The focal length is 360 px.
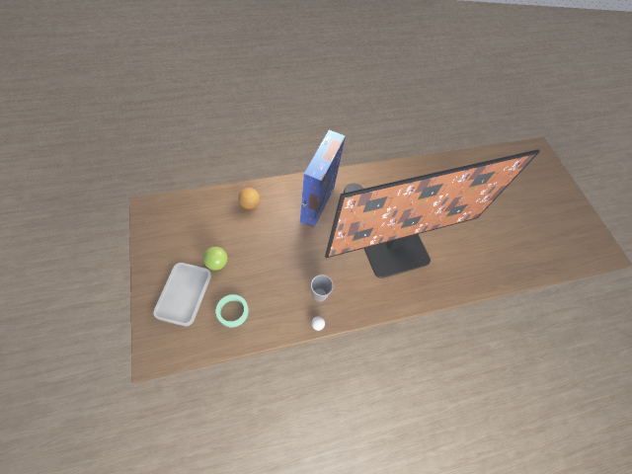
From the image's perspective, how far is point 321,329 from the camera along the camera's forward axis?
3.733 feet

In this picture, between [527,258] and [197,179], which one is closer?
[527,258]

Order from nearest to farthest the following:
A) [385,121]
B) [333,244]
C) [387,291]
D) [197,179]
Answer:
[333,244]
[387,291]
[197,179]
[385,121]

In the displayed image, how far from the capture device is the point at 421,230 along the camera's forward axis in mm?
1200

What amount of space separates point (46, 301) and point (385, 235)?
1.728m

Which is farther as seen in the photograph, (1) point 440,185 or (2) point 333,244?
(2) point 333,244

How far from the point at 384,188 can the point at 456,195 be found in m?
0.293

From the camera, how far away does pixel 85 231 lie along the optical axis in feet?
6.527

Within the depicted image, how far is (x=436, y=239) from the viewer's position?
135.3cm

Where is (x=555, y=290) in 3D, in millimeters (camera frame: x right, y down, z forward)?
(1371, 308, 2059)

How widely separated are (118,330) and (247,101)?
1699 millimetres

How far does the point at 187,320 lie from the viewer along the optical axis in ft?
3.722

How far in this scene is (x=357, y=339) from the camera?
1.838 m

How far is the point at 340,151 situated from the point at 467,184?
1.358 ft

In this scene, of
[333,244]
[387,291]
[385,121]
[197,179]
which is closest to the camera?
[333,244]

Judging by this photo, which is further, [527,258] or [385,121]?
[385,121]

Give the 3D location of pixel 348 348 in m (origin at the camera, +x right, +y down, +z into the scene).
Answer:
(0.162, 0.560, 1.813)

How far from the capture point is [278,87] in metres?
2.649

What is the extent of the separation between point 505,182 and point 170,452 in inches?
66.14

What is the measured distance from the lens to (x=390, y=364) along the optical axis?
179.2cm

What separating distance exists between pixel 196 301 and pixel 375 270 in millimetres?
613

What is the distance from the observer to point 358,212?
94.1cm

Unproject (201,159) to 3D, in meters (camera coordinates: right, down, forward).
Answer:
(-0.724, -0.492, 2.285)
